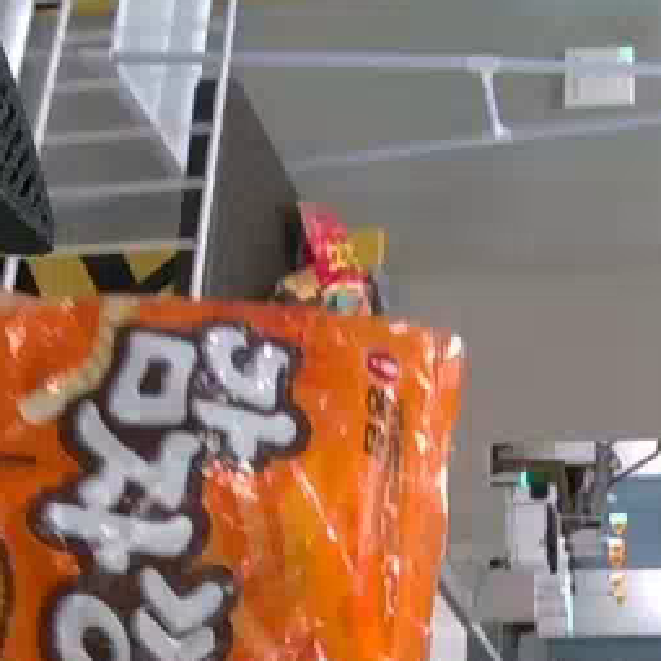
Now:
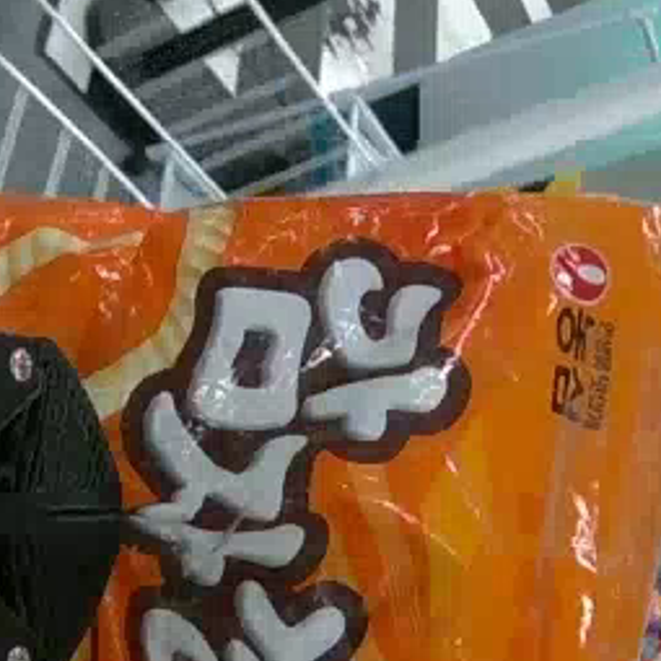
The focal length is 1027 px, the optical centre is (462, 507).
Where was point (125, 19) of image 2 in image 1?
out of view
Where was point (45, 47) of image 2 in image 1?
out of view
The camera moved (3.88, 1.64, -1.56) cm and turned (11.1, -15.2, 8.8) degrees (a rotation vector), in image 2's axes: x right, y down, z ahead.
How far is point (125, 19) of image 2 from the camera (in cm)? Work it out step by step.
Match in image 1: out of view, so can't triangulate
Estimated depth ≈ 212.3 cm
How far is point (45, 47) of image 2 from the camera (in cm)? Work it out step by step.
Match in image 1: out of view, so can't triangulate
Estimated depth ≈ 189.9 cm
